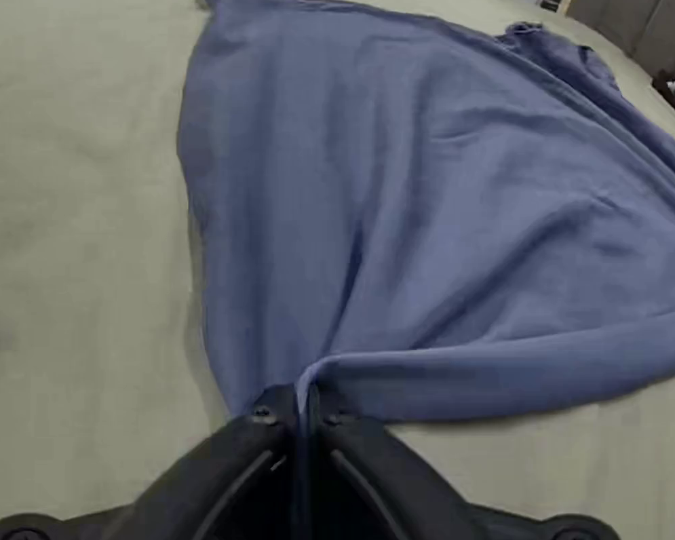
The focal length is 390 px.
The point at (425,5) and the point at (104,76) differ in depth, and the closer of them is the point at (104,76).
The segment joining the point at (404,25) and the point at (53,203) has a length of 384 millimetres.
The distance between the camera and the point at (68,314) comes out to 116 millimetres.
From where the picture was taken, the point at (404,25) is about 361 millimetres away.
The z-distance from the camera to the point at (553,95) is 348 millimetres.
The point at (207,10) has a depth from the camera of 304 millimetres.
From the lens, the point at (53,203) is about 140 millimetres away.
